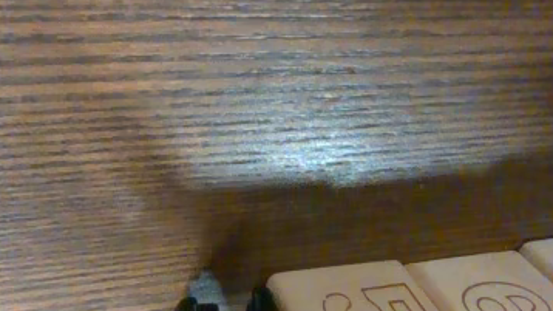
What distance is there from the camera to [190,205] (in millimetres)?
86

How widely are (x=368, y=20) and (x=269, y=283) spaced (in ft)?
0.173

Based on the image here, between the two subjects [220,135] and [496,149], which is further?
[496,149]

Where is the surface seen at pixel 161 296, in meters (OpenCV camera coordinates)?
(-0.022, 0.027, 0.094)

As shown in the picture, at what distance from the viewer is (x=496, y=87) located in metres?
0.095

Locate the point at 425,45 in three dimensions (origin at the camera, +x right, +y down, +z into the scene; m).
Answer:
(0.024, -0.018, 0.086)

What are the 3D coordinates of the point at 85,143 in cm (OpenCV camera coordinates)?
(-2.9, -0.2, 7.3)

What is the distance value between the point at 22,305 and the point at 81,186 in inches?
1.06

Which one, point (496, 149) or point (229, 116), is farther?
point (496, 149)

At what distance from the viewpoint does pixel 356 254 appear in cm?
10.6

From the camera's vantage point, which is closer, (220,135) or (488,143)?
(220,135)

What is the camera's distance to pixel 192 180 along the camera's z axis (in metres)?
0.083

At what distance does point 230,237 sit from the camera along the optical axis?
3.63 inches

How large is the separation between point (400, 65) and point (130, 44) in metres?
0.044

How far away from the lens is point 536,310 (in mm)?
105

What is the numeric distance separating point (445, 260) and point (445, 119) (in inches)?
1.38

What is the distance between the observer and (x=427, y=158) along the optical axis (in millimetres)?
99

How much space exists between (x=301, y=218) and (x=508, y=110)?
0.044 m

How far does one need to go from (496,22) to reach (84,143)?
0.231 feet

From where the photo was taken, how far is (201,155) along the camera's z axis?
0.267 ft

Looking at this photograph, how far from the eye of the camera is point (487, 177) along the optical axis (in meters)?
0.107
